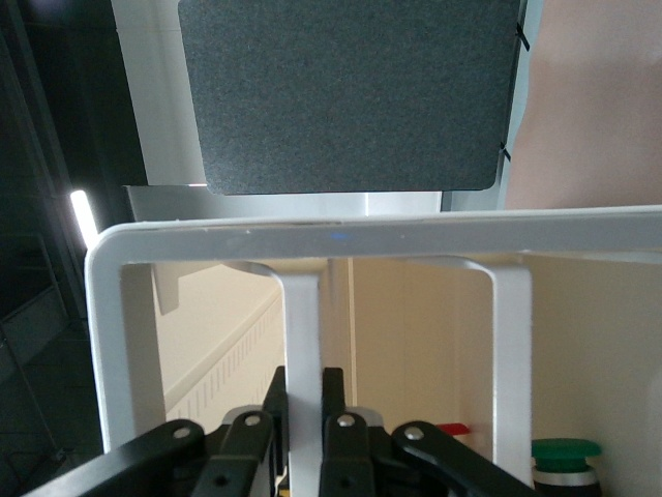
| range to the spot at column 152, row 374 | 14 cm |
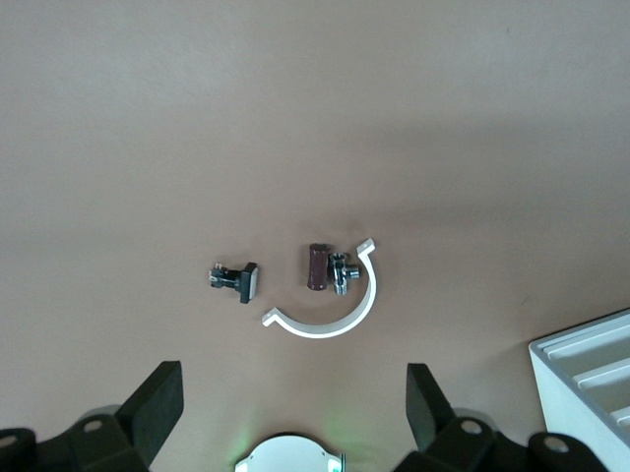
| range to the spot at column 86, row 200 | 50 cm |
